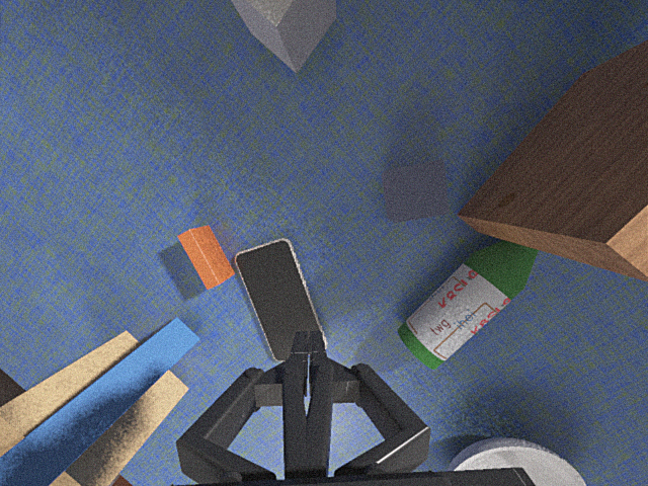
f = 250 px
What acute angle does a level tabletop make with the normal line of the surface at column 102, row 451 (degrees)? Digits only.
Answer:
0
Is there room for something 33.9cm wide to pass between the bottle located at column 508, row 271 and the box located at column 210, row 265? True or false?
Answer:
false
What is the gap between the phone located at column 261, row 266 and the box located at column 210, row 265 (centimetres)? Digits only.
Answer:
0.9
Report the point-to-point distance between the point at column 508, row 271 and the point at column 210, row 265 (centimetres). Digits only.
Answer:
30.2
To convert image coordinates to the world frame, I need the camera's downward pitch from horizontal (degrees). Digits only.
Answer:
78
